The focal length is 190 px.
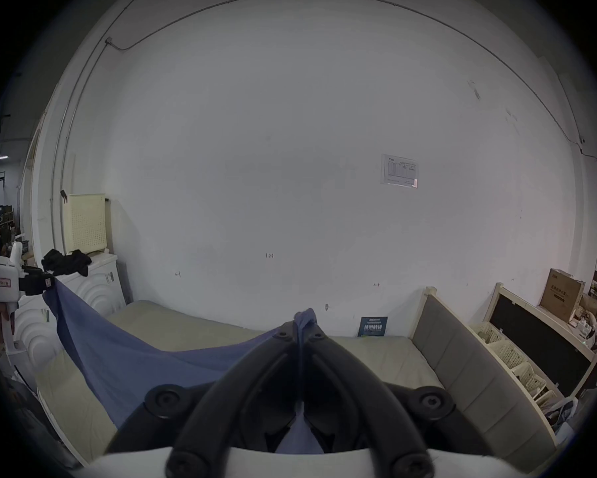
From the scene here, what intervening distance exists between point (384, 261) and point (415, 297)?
0.349m

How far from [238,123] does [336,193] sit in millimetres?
667

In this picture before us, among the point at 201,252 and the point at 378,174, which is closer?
the point at 378,174

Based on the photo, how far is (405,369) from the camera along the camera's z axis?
2.243 feet

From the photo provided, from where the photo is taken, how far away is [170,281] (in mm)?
1096

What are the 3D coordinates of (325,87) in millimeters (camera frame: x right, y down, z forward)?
(143, -837, 812)

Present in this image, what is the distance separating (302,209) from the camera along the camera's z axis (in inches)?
37.40

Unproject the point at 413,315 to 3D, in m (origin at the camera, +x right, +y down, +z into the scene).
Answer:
(0.748, 0.494, 1.007)

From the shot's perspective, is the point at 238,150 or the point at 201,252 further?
the point at 201,252

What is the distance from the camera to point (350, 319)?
104.0 cm

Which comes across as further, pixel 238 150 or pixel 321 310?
pixel 321 310

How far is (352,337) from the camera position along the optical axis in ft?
3.338

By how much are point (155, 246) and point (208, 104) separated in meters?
0.992

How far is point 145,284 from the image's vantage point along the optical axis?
113.1 cm

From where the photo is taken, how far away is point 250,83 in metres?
0.831

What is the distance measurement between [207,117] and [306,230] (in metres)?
0.900

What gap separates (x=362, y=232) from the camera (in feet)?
3.108

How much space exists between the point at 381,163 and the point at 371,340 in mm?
1015

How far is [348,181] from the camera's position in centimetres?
90.6

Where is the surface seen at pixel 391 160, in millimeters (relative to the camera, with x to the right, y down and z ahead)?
(492, -417, 866)

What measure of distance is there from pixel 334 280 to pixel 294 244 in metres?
0.300
